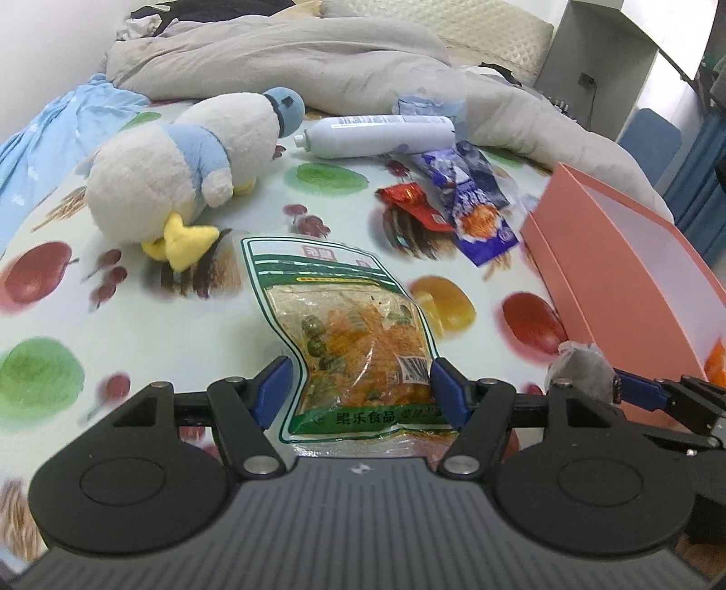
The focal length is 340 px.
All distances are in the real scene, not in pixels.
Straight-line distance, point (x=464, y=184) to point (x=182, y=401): 39.1 cm.
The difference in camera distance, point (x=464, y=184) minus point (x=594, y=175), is -25.7 cm.
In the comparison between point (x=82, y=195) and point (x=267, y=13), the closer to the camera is point (x=82, y=195).
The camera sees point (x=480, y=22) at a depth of 134.6 cm.
